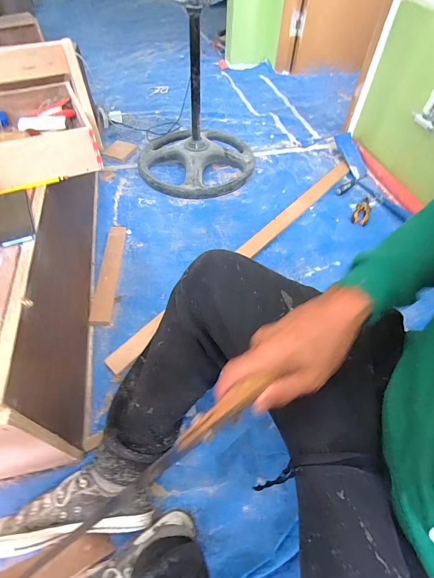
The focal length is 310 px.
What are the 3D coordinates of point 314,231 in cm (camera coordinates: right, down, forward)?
(33.2, -19.7, 106.9)

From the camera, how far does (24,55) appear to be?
55.4 cm

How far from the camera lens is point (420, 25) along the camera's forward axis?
95.2 cm

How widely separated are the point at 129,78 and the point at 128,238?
1.292 metres

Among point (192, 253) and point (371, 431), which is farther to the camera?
point (192, 253)

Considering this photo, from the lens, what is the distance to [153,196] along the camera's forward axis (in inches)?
45.53

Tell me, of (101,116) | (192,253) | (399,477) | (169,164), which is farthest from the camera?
(101,116)

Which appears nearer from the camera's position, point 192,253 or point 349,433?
point 349,433

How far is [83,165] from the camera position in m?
0.654

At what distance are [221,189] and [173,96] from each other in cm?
82.6

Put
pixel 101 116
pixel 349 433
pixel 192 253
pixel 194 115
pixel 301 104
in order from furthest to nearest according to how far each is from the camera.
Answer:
pixel 301 104 → pixel 101 116 → pixel 194 115 → pixel 192 253 → pixel 349 433

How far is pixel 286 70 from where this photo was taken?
1.827 m

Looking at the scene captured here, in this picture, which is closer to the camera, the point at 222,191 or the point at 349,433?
the point at 349,433

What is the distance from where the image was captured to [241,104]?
5.163ft

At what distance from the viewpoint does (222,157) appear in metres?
1.252

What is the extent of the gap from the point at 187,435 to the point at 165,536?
307 mm

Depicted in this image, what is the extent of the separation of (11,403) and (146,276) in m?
0.550

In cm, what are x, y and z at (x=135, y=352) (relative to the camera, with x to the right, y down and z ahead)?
(-20.3, 15.7, 77.0)

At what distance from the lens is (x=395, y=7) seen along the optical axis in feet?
3.157

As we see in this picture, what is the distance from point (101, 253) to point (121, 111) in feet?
3.181

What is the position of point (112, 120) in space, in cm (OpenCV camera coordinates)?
(-48.7, -78.5, 142.0)

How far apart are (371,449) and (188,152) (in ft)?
3.687

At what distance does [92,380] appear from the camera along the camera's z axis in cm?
73.6
